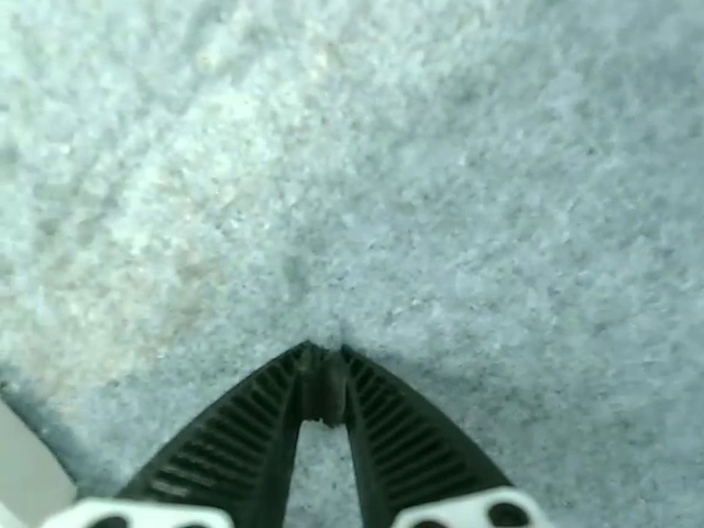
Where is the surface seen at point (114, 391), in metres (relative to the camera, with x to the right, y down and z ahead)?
(-0.060, 0.031, 0.121)

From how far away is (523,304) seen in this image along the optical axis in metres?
0.11

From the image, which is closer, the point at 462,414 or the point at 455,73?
the point at 455,73

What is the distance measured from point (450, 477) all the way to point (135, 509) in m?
0.05

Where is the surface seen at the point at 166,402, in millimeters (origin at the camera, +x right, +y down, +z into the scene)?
(-48, 34, 122)

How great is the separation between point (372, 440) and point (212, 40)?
0.259 feet

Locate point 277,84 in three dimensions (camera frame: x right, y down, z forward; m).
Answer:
(-0.016, -0.034, 0.094)

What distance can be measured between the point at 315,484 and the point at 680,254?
104 millimetres

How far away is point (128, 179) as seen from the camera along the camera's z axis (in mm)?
101

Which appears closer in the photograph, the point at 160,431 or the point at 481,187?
the point at 481,187

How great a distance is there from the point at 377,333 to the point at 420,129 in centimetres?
4.7

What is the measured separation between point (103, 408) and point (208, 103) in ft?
0.26

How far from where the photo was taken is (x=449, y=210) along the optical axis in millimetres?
103

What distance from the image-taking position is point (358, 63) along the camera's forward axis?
0.09m

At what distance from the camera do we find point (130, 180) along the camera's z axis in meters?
0.10

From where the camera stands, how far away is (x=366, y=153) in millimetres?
99

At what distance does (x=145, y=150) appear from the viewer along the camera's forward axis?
0.10 meters

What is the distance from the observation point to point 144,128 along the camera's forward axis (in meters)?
0.10

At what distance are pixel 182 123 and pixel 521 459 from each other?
11.3cm

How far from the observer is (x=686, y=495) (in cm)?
13.1

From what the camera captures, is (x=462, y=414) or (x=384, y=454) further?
(x=462, y=414)
